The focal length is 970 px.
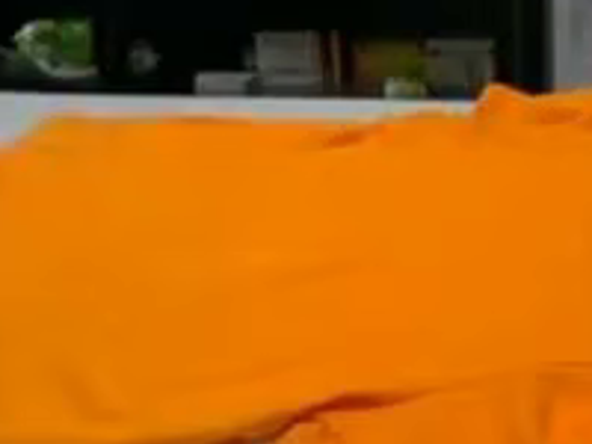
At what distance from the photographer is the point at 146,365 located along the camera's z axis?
0.452m

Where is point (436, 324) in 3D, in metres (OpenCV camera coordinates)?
(0.066, 0.048, 0.451)

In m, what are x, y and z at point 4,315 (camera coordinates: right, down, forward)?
(-0.136, 0.047, 0.517)

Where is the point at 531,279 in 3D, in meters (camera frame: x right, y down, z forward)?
(0.118, 0.029, 0.481)

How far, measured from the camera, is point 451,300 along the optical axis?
0.472 m

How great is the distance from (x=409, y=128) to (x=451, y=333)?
298 millimetres

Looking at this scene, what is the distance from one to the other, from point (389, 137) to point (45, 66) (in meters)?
1.634

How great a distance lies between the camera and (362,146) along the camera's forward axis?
0.693 m

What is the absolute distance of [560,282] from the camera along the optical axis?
1.552 ft

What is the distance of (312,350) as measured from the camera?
0.443 m

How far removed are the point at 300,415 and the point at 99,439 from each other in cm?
7.6

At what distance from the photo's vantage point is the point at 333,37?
2.172 metres

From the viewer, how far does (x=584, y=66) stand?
176.4 centimetres

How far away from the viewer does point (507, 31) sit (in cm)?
204.0

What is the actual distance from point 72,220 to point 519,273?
279 mm

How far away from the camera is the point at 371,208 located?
1.941 feet

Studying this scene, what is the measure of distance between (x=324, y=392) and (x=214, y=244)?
7.08 inches
